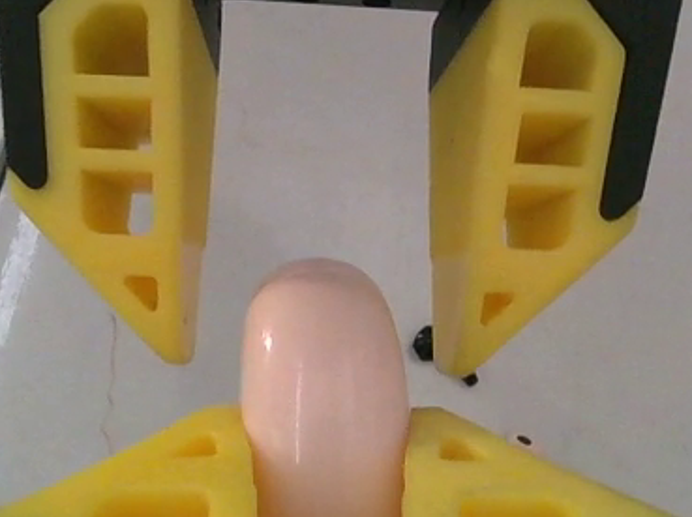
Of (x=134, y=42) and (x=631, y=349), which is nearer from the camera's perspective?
(x=134, y=42)

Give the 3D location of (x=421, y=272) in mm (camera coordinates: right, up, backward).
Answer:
(35, -6, -351)

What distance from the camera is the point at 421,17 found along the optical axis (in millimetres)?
408

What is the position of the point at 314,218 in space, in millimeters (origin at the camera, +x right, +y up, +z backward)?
(-15, 20, -352)

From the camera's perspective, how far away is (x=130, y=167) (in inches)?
4.07

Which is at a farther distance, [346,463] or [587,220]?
[587,220]

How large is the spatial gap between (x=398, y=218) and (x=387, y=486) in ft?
0.932

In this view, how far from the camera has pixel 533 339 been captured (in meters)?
0.347

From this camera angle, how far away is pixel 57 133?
0.332 ft

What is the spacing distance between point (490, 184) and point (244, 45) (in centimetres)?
30.3

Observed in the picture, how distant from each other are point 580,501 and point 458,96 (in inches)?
2.73

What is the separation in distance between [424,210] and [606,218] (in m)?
0.255

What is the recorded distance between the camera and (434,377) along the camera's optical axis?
1.094ft

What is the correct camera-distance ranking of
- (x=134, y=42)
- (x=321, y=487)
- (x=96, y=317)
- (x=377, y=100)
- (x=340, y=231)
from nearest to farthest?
(x=321, y=487) < (x=134, y=42) < (x=96, y=317) < (x=340, y=231) < (x=377, y=100)

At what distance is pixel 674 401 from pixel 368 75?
0.217 m

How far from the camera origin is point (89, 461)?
299mm

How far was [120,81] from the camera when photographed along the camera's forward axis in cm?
10.1

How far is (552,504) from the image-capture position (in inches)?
2.82

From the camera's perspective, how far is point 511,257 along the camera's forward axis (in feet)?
0.363

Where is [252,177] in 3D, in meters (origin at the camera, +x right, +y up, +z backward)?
(-0.046, 0.040, -0.355)

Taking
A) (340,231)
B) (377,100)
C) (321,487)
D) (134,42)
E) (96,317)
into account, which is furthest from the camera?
(377,100)

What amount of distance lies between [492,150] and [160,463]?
62 mm

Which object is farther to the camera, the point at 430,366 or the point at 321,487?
the point at 430,366
